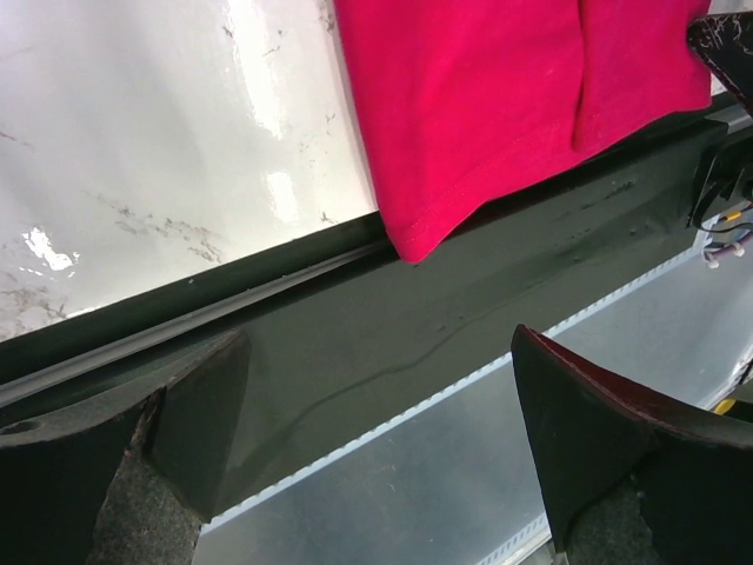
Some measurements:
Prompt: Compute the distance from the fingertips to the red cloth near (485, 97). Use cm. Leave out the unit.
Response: 12.8

